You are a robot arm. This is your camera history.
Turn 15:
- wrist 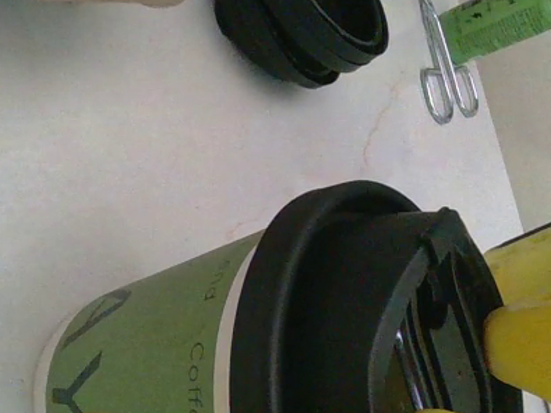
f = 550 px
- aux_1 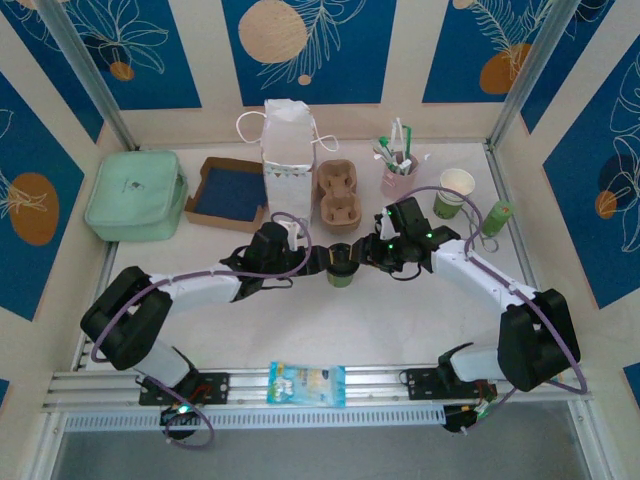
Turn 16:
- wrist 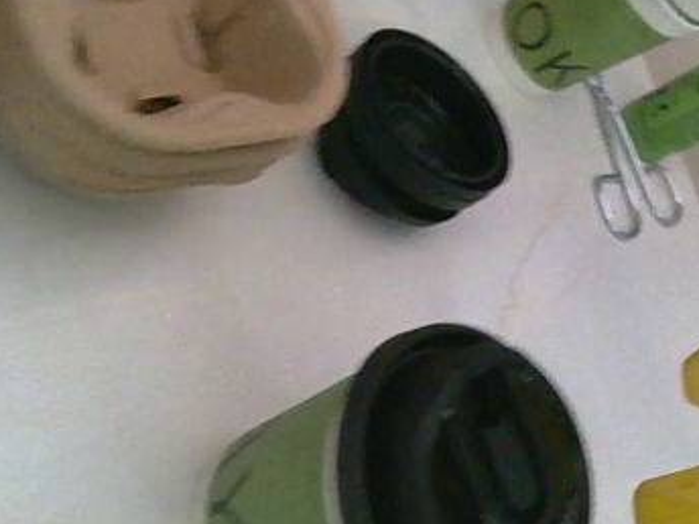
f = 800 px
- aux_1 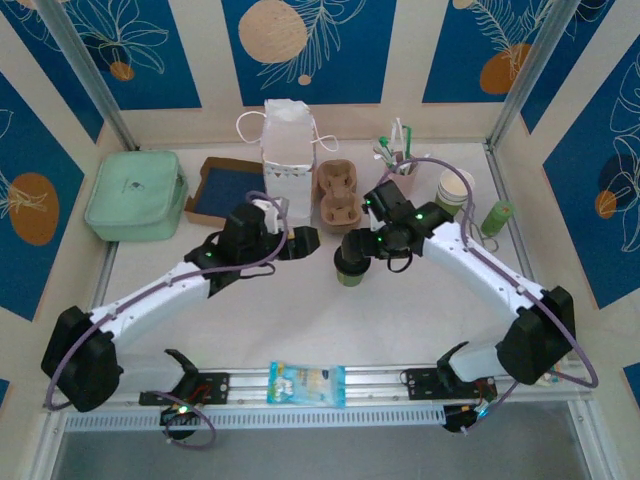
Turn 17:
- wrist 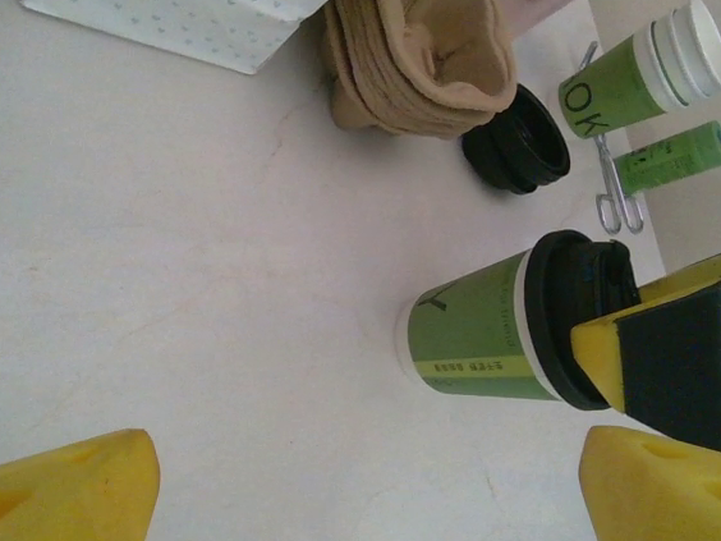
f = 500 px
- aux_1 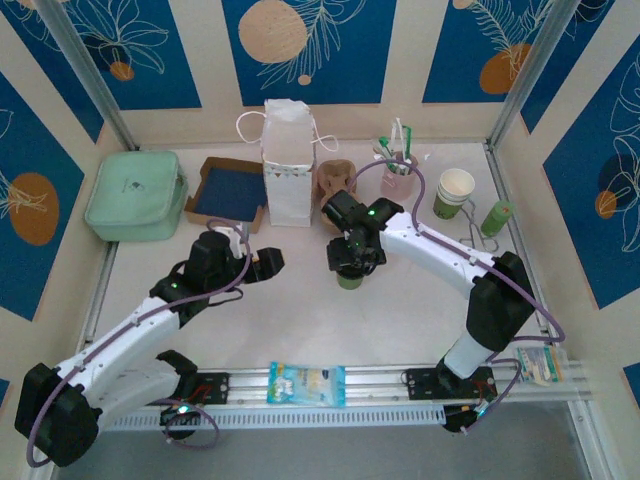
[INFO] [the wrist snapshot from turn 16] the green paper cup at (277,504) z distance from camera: 226 mm
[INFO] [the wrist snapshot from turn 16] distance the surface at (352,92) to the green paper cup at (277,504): 185 mm
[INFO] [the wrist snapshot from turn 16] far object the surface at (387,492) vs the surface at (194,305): the surface at (194,305)
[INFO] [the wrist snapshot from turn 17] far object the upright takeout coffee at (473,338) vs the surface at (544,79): the surface at (544,79)
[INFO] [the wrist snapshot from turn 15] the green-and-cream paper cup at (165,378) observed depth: 109 mm
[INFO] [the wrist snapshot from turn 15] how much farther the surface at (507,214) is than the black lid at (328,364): 444 mm
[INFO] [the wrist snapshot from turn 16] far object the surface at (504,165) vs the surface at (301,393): the surface at (504,165)
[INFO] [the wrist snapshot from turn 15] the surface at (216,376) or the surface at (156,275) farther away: the surface at (156,275)
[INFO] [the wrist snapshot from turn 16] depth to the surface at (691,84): 531 mm
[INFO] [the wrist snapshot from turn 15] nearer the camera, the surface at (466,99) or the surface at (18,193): the surface at (18,193)
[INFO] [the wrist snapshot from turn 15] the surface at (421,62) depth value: 455 mm
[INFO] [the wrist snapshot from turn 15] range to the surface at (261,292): 97 mm
